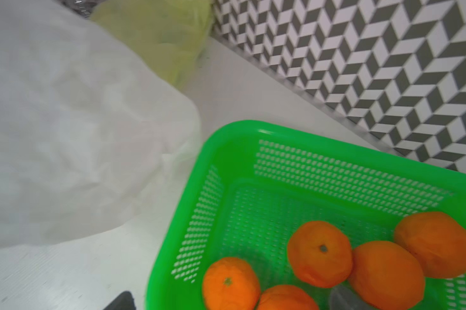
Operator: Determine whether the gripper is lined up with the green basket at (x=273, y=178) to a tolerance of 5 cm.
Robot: No
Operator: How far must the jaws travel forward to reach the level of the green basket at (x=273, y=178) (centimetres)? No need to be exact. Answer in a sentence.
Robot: Along the tool axis, the green basket at (x=273, y=178) sits beyond the tool tip by 23 cm.
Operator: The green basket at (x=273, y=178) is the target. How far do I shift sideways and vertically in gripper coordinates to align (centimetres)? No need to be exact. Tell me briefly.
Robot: You'd move 8 cm right and 6 cm down.
